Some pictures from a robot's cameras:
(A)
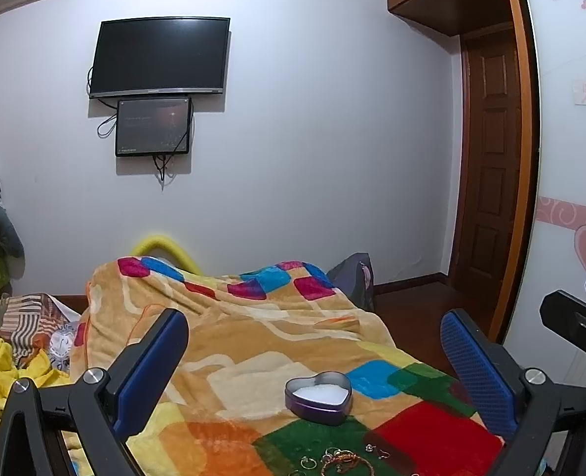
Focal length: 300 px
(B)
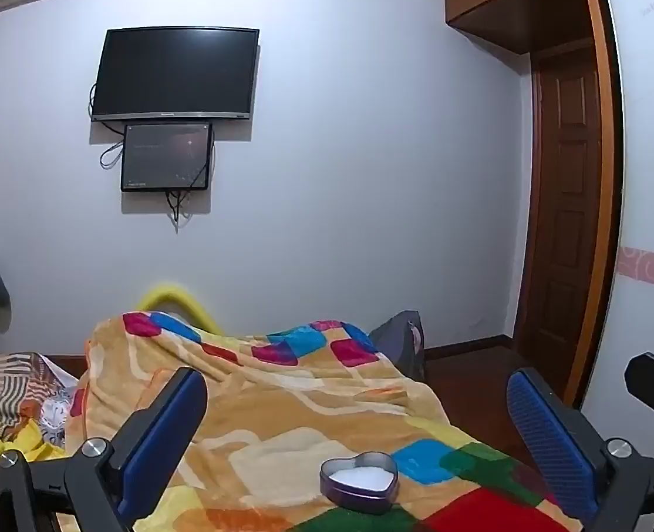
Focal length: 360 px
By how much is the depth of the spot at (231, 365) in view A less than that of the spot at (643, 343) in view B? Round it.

33cm

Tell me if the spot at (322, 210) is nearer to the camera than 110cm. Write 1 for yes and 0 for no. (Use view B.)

0

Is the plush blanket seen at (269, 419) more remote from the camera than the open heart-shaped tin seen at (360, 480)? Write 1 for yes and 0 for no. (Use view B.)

1

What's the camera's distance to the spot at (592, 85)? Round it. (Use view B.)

about 143cm

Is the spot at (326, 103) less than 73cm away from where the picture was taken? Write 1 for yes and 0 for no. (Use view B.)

0

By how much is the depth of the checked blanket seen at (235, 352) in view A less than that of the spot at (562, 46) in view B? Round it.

102cm

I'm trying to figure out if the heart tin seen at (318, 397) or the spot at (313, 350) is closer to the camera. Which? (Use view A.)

the heart tin seen at (318, 397)

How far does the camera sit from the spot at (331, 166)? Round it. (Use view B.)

about 166cm

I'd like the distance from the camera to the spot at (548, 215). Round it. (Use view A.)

about 88cm

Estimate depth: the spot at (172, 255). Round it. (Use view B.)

about 150cm

